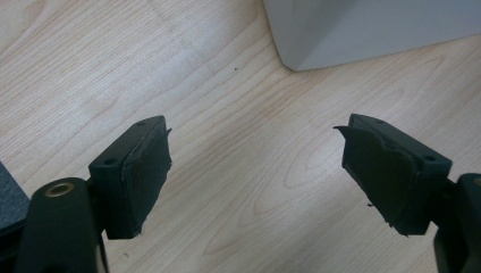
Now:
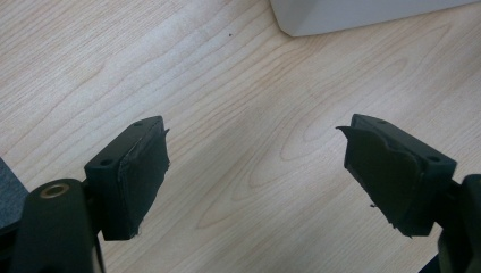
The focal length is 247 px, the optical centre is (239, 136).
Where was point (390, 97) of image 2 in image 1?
hidden
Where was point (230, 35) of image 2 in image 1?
[236, 69]
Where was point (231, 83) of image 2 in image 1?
[237, 114]
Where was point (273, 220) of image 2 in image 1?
[278, 245]
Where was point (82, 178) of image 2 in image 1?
hidden
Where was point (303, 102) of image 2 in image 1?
[305, 132]
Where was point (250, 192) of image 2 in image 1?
[255, 219]
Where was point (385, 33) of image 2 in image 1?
[381, 65]
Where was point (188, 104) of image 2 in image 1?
[197, 134]
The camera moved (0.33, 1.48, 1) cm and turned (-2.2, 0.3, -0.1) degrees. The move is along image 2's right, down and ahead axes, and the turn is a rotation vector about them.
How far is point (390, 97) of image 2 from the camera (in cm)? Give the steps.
Match in image 1: hidden, so can't triangulate
Estimated depth: about 19.3 cm
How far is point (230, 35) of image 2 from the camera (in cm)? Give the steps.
Match in image 1: (236, 69)
Lens distortion: small
Corrected for the turn = (236, 69) rotated by (2.2, -0.3, 0.1) degrees = (235, 59)
Parallax in y = 59 - 35 = 24 px
Pixels from centre = 59 - 136 = -77 px
Depth = (focal length * move down - pixels from centre * move ahead) / parallax = (247 * 1.48 - (-77) * 1) / 24 = (365.56 - (-77)) / 24 = 442.56 / 24 = 18.4 cm
